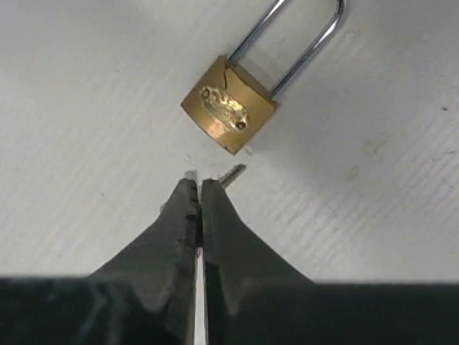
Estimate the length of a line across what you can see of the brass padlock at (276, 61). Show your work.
True size ≈ 2.4 cm
Edge pixels: (247, 36), (294, 77)
Size in pixels = √((294 - 247)² + (77 - 36)²) = 62 px
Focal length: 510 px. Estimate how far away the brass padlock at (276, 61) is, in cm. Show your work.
Distance from the camera = focal length · true size / size in pixels = 510 · 2.4 / 62 = 19.7 cm
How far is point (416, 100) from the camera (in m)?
0.18
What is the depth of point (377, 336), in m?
0.03
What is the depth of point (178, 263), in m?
0.09
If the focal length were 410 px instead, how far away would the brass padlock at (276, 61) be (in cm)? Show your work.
Distance from the camera = focal length · true size / size in pixels = 410 · 2.4 / 62 = 15.9 cm
